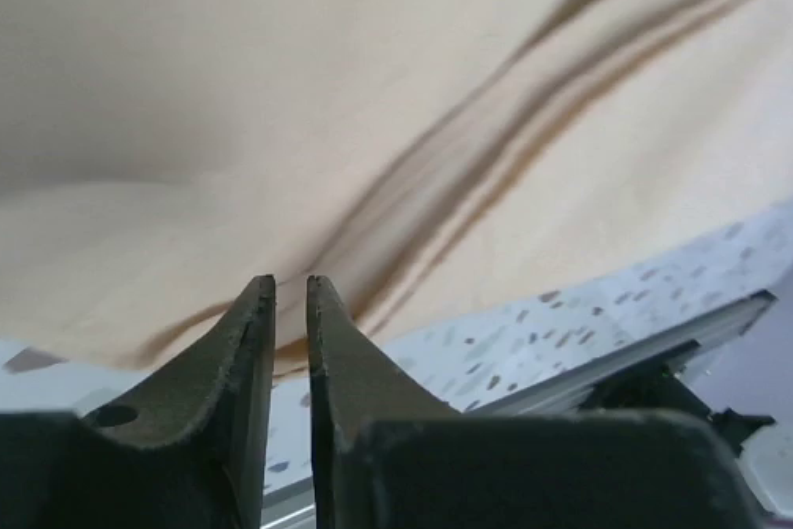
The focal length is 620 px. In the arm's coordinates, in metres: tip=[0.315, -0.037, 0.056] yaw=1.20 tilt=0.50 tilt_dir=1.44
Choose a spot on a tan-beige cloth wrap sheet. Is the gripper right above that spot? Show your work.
Tan-beige cloth wrap sheet: pixel (447, 55)
Spot straight below the gripper: (220, 168)
Offset right in the picture ≈ 0.080 m
Offset up in the picture ≈ 0.015 m
Picture right, in the arm's axes = (cos(yaw), sin(yaw)) = (cos(1.20), sin(1.20)) = (0.362, 0.932)
Picture up, in the arm's axes = (-sin(yaw), cos(yaw)) = (-0.932, 0.362)
Move = offset right · picture right + offset up · picture up = 0.080 · (0.362, 0.932) + 0.015 · (-0.932, 0.362) = (0.015, 0.080) m
Target = tip + move = (0.315, -0.037) + (0.015, 0.080) = (0.330, 0.043) m
Distance to move = √(0.015² + 0.080²) = 0.081 m
Lined up (within 0.02 m)? 0.081 ≥ 0.02, so no
